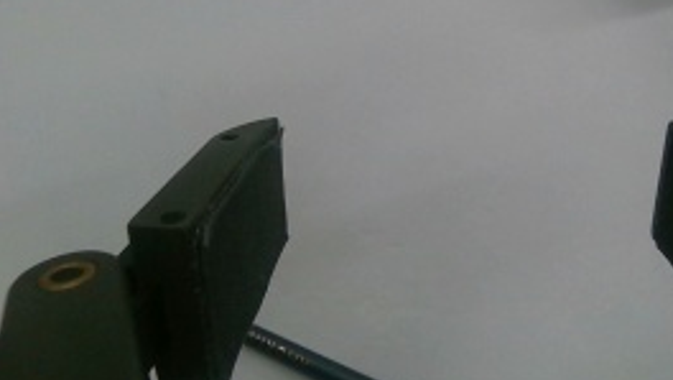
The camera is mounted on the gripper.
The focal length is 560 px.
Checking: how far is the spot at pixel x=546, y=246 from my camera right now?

Roughly 0.18 meters from the viewpoint.

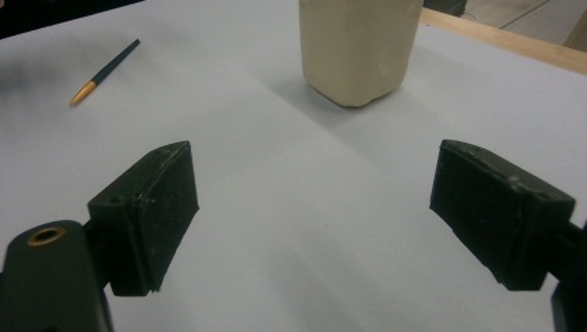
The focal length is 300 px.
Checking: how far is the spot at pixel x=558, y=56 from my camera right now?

Roughly 0.36 meters from the viewpoint.

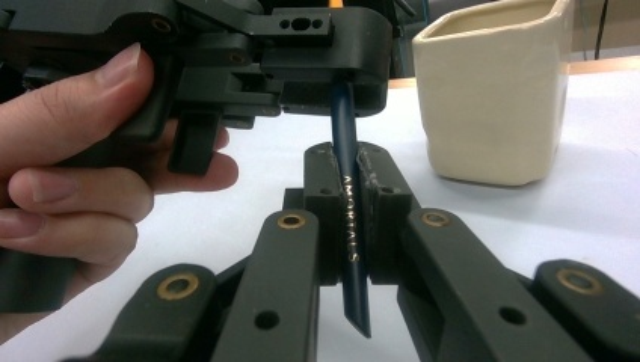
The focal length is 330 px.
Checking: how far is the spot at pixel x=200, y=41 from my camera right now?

Roughly 0.11 meters from the viewpoint.

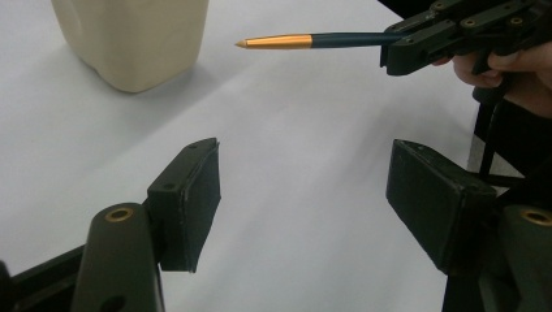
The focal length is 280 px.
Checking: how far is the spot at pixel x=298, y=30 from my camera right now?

Roughly 0.33 meters from the viewpoint.

